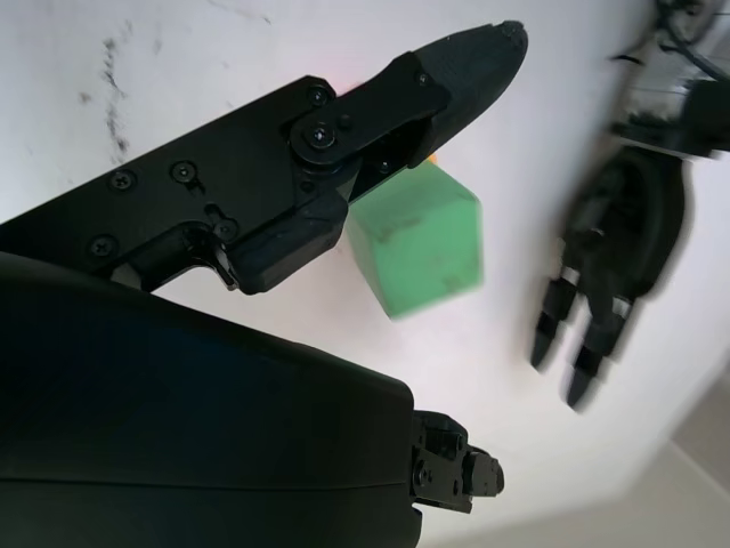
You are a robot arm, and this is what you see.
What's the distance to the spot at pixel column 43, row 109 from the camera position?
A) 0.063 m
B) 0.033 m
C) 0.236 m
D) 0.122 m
C
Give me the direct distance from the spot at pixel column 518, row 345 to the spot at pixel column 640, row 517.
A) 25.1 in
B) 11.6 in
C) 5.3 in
A
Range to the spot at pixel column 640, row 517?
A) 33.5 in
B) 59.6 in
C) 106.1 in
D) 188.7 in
A
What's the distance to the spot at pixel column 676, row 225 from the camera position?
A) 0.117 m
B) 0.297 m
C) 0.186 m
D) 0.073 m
B
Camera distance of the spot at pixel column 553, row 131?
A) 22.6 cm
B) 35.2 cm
B
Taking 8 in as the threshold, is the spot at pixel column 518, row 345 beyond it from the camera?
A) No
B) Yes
B
